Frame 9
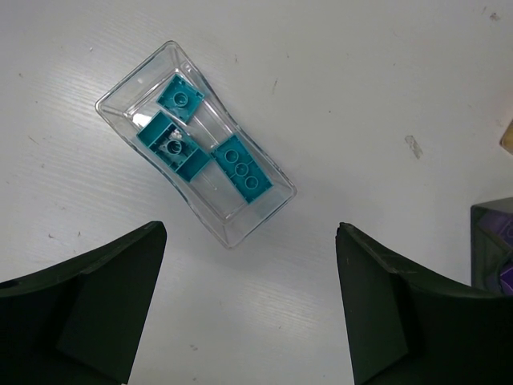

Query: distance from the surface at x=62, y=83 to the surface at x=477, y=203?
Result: 474 millimetres
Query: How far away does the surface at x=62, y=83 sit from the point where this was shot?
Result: 283 millimetres
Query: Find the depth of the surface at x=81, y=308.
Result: 86 millimetres
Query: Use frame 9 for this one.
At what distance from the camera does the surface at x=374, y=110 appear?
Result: 341 millimetres
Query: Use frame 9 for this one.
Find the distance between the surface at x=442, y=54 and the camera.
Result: 344 millimetres
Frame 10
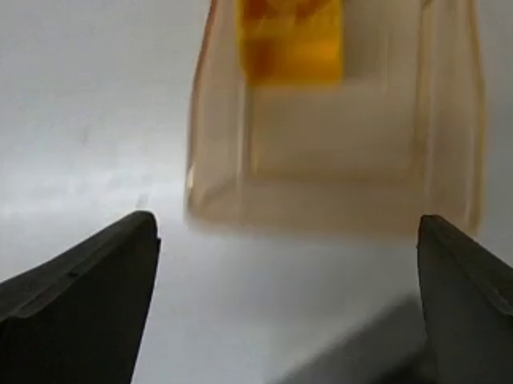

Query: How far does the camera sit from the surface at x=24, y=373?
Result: 88 millimetres
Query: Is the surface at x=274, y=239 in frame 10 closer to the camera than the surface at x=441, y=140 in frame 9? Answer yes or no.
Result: yes
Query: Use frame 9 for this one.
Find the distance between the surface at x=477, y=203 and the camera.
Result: 386 millimetres
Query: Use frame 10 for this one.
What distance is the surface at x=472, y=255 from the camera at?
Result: 111 millimetres
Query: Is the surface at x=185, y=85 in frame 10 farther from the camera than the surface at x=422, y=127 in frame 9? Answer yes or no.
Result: no
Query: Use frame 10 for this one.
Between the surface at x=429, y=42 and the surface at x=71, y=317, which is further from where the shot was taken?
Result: the surface at x=429, y=42
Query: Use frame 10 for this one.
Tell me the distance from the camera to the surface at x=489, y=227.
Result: 223 millimetres
